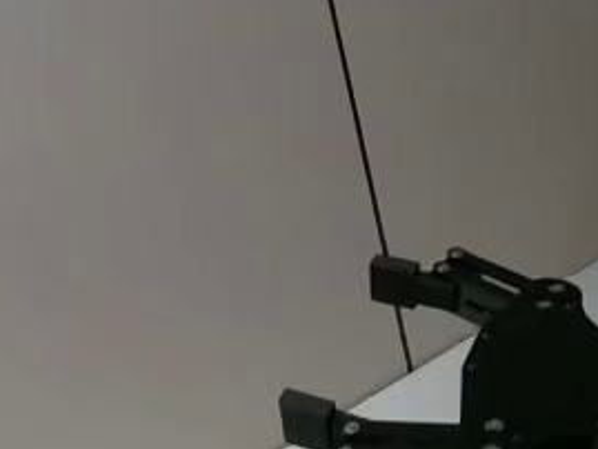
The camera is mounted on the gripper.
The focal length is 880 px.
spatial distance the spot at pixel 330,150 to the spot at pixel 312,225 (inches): 2.0
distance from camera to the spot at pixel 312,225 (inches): 23.0
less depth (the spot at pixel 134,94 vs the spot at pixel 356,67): spot at pixel 134,94
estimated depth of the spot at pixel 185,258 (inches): 21.1
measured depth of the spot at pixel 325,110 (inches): 22.5
